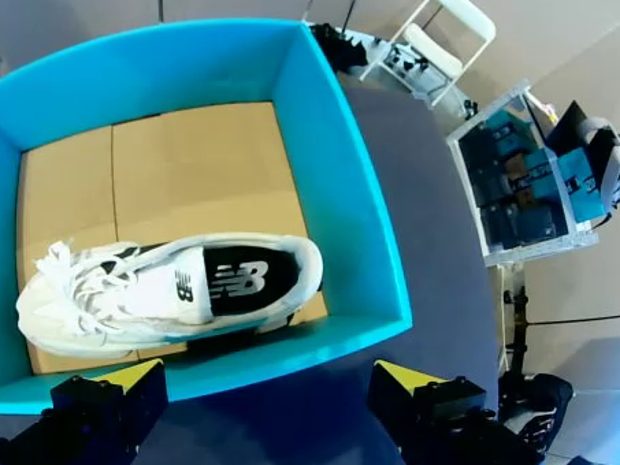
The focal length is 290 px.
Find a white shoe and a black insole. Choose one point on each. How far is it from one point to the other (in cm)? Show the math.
White shoe: at (106, 301), depth ≈ 18.9 cm
Black insole: at (273, 276), depth ≈ 21.6 cm
Offset in the image plane ≈ 12.6 cm
Depth offset = 21.6 − 18.9 = 2.7 cm
Straight-line distance = √(offset in the image plane² + depth offset²) = √(12.6² + 2.7²) = 12.9 cm
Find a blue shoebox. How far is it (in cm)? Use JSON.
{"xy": [100, 82], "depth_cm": 22.0}
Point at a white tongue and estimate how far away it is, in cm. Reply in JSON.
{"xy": [170, 290], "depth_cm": 19.0}
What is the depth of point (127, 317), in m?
0.189
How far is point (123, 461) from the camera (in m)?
0.064
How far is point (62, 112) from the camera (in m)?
0.234
